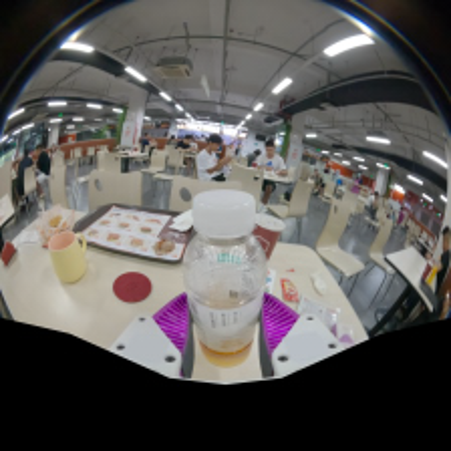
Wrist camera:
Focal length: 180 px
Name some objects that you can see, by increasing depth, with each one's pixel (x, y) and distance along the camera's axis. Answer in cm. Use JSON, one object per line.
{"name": "red round coaster", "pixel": [135, 286], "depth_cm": 32.3}
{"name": "red snack packet", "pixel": [288, 290], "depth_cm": 39.8}
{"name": "red paper cup", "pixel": [268, 228], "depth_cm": 43.2}
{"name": "brown serving tray", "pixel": [184, 238], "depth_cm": 52.9}
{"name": "beige chair", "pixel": [105, 188], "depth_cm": 75.4}
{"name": "beige chair", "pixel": [184, 190], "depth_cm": 80.0}
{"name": "beige chair", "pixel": [329, 248], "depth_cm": 134.5}
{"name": "beige chair", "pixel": [250, 180], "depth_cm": 174.4}
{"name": "beige chair", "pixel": [111, 162], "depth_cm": 184.2}
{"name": "beige chair", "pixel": [298, 204], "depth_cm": 188.4}
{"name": "beige chair", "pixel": [176, 158], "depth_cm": 371.5}
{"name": "beige chair", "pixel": [91, 152], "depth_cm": 488.5}

